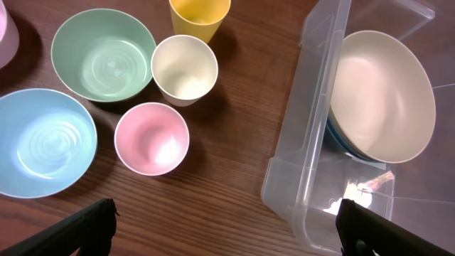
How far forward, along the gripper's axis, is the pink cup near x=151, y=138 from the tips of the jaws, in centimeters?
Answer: 20.7 cm
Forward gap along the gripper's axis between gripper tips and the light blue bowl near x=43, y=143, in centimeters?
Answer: 17.9 cm
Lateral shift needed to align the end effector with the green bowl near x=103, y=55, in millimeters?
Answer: Left 174 mm
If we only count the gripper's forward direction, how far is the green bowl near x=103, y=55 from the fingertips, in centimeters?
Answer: 26.1 cm
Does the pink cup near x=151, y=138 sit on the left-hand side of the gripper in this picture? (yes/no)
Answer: Yes
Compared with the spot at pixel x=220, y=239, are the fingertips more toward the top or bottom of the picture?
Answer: Top
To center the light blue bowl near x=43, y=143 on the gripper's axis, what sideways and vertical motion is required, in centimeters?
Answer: Left 23.3 cm, down 7.2 cm
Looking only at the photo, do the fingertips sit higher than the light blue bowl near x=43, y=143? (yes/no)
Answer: No
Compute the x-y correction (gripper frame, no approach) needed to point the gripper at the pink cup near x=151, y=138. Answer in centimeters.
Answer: Left 10.5 cm, down 7.9 cm
